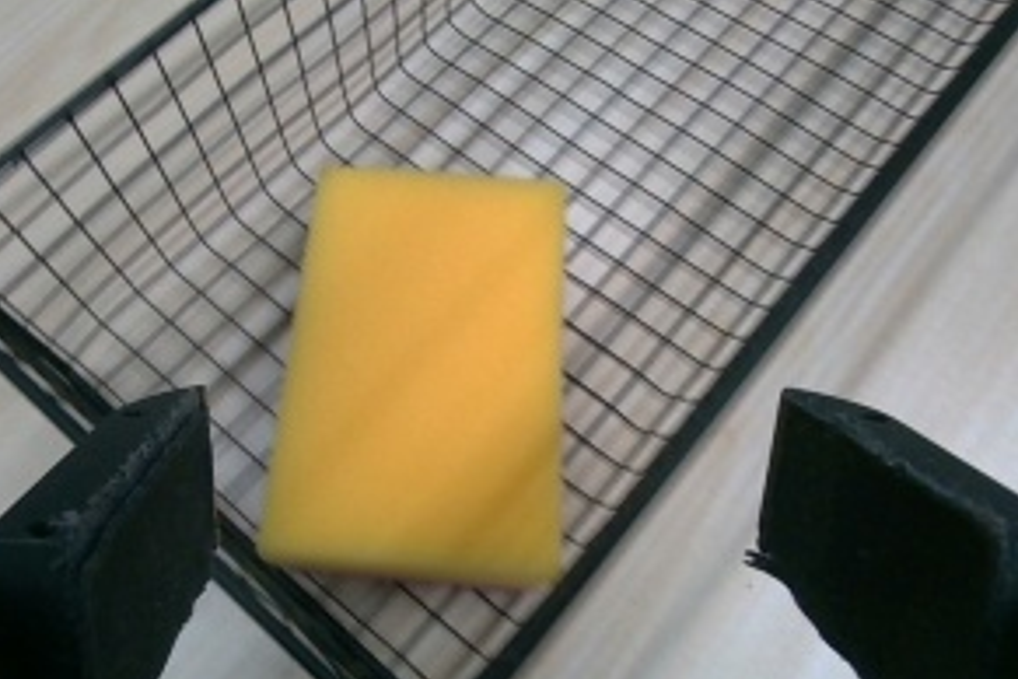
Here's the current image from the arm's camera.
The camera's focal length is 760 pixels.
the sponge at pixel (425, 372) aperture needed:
0.066 meters
